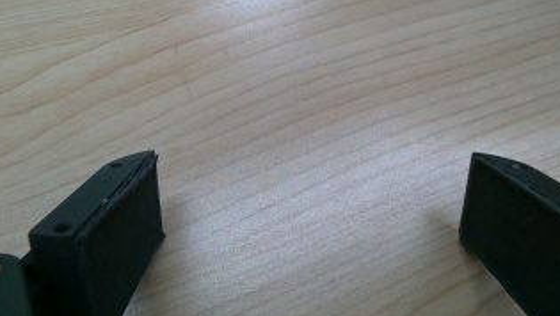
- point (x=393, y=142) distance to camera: 11.6cm
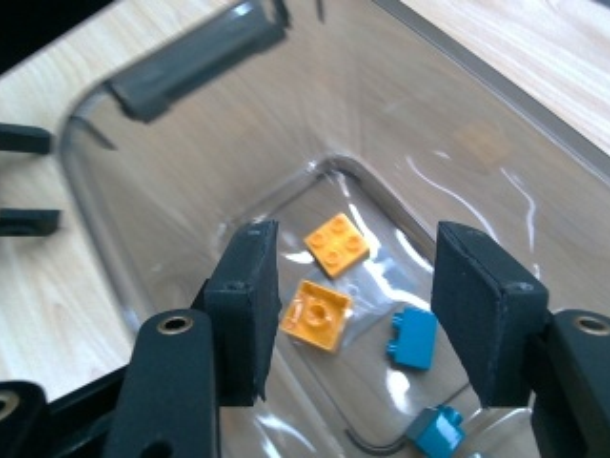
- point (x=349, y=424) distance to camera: 23.2cm
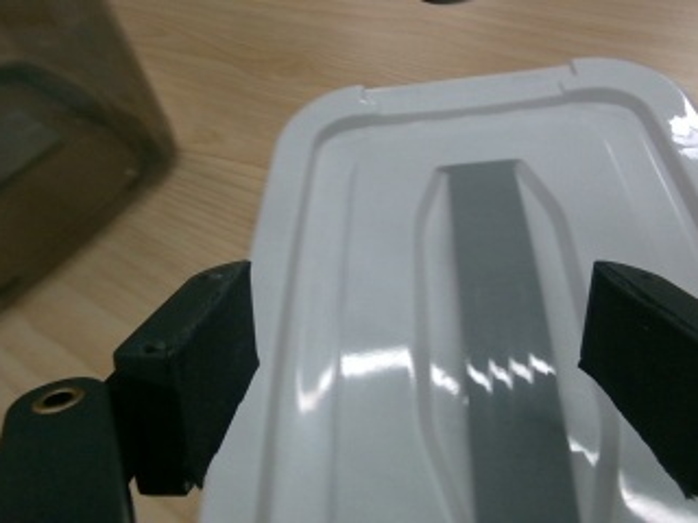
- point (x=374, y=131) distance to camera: 20.8cm
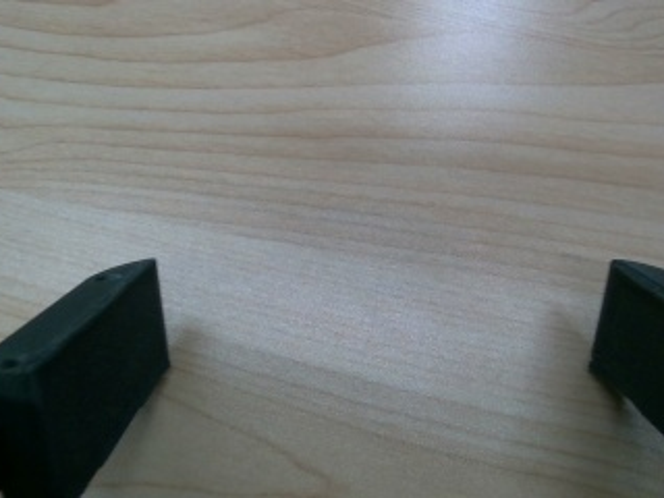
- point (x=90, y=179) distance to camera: 11.9cm
